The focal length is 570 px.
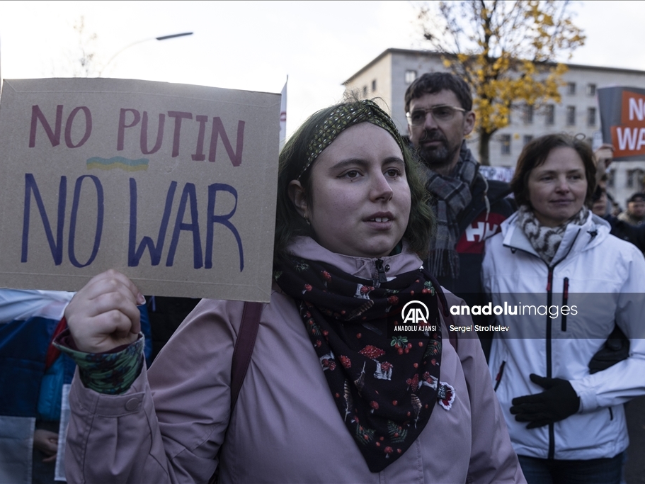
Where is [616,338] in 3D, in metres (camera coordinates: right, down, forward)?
(1.28, 0.42, 2.44)

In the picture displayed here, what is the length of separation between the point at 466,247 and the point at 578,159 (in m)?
0.67

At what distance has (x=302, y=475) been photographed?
133 cm

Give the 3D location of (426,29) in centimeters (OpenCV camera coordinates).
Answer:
(270, -551, 1464)

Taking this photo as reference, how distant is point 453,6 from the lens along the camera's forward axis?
13842 millimetres

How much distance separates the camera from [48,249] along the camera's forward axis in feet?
3.97

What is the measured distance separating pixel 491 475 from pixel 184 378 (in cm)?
93

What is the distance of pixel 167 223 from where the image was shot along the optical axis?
123 cm

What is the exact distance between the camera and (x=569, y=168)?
104 inches

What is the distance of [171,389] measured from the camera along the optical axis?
1.33 m

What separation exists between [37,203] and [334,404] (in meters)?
0.82

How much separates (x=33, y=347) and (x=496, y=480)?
1825mm

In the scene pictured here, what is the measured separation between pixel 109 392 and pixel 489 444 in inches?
42.2

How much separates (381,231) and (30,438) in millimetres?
1753

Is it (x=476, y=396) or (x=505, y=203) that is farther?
(x=505, y=203)

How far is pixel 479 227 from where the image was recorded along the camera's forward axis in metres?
2.88

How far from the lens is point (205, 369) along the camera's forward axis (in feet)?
4.43

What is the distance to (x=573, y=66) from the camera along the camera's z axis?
5462cm

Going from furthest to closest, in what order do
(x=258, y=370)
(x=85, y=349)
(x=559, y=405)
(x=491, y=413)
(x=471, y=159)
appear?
1. (x=471, y=159)
2. (x=559, y=405)
3. (x=491, y=413)
4. (x=258, y=370)
5. (x=85, y=349)

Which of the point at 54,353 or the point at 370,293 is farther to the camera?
the point at 54,353

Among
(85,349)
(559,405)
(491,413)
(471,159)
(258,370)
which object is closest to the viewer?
(85,349)

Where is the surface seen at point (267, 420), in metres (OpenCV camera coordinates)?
(-0.13, 0.43, 1.35)

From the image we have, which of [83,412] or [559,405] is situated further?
[559,405]
